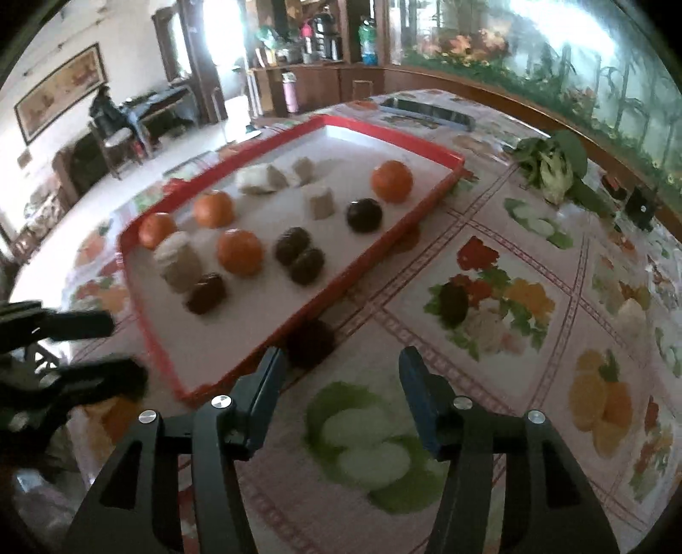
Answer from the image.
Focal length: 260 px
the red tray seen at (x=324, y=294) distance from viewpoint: 13.4 cm
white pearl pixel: not in view
